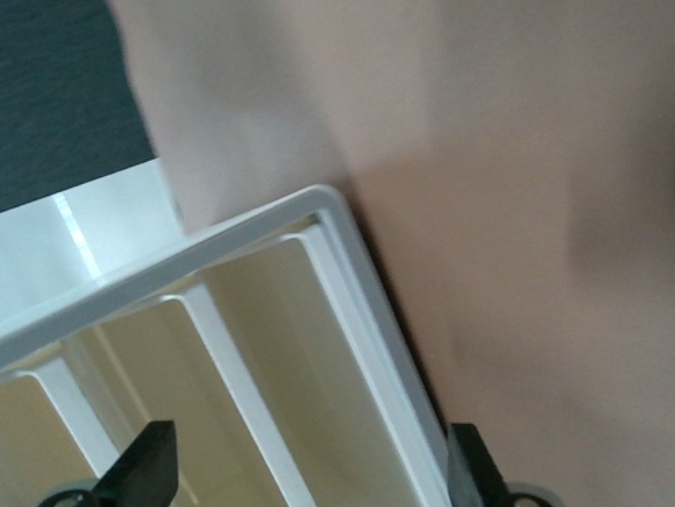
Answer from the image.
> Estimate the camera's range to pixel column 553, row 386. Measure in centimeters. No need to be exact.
21 centimeters
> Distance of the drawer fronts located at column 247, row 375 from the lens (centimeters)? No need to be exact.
26 centimeters
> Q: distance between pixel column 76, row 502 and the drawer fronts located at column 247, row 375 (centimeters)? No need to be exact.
15 centimeters
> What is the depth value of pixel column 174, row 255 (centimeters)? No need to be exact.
23 centimeters
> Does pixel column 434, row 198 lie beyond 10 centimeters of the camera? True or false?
True
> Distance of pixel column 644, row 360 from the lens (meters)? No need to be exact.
0.16 meters
